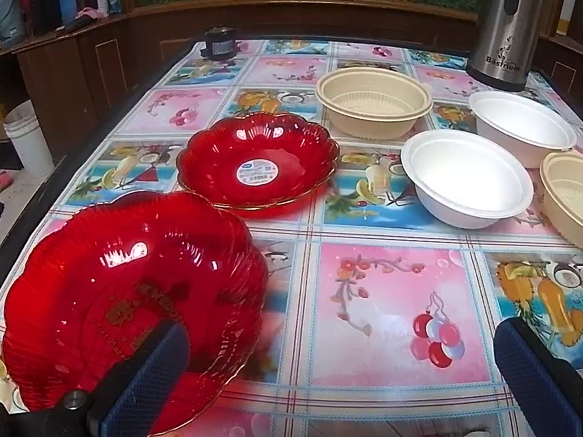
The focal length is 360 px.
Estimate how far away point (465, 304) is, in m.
0.267
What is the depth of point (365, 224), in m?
0.327
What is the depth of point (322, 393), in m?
0.211
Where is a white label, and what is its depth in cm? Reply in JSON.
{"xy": [259, 171], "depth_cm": 37.0}
